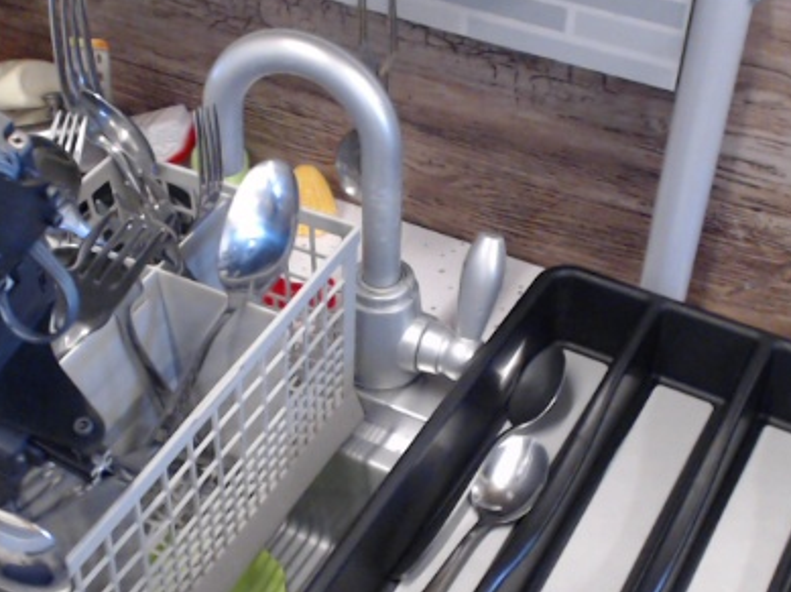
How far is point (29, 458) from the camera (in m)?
0.386
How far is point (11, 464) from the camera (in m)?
0.376
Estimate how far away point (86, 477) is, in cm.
37.9
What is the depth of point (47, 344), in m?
0.373
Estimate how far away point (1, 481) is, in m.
0.393
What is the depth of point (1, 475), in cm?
38.7
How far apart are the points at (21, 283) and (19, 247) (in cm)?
3.5
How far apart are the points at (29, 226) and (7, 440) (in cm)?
8.2
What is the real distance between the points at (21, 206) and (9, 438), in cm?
9.1
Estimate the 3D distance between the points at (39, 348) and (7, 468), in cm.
3.9
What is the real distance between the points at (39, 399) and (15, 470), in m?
0.030
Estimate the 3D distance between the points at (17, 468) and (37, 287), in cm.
5.8
